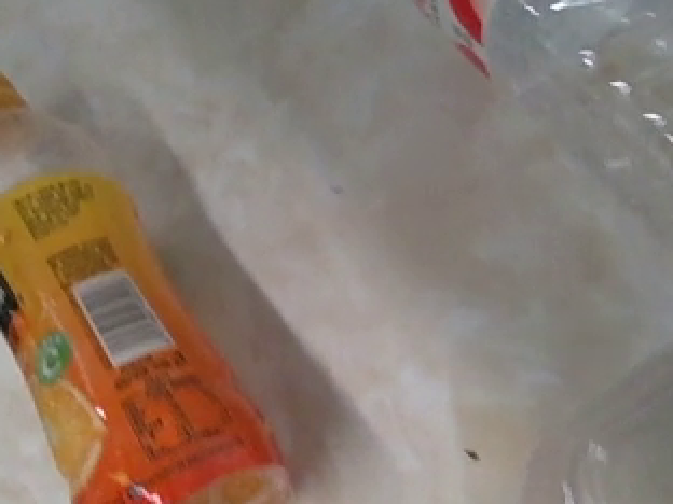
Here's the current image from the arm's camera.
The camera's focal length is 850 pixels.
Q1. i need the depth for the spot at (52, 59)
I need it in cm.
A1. 37.7 cm

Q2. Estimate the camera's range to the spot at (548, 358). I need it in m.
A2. 0.263 m

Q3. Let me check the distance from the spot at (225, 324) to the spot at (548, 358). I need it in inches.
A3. 4.4 in

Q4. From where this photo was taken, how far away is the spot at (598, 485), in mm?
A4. 191 mm

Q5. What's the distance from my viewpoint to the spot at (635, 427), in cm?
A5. 19.4 cm

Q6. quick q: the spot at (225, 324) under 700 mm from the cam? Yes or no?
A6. yes

